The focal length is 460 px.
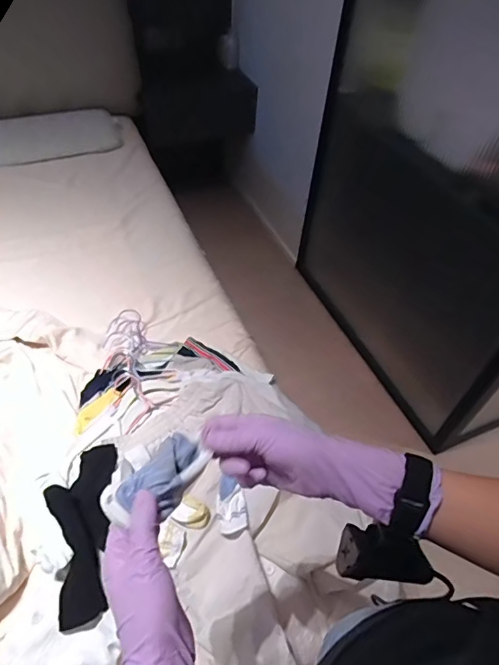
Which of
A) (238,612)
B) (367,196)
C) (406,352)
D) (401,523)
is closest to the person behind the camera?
(401,523)

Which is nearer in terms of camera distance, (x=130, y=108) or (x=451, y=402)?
(x=451, y=402)

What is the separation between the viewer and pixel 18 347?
3.387ft

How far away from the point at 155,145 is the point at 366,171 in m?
1.132

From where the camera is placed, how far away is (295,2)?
1348 millimetres

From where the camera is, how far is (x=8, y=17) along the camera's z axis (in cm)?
168.9

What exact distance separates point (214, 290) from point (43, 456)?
0.592 m

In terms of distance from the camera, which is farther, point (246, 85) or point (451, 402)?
point (246, 85)

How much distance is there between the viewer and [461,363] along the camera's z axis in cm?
163.8

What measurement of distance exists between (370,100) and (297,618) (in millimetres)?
1337

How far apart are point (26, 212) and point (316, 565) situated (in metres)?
1.315

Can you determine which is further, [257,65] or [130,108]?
[130,108]

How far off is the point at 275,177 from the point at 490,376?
111.7 centimetres

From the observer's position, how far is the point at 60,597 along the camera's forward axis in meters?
0.721

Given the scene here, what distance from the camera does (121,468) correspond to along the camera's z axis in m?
0.785

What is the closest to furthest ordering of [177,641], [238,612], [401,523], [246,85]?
[177,641], [401,523], [238,612], [246,85]

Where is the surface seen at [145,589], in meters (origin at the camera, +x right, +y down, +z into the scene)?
(-0.073, 0.182, 0.326)

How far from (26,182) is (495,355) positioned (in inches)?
67.44

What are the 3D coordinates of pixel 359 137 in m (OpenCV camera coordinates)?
(0.342, -0.608, 1.430)

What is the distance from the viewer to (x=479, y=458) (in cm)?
165.8

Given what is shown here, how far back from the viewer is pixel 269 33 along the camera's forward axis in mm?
1533

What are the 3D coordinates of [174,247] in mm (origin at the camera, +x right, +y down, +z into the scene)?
(-216, -242, 1303)

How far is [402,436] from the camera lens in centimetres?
165.2
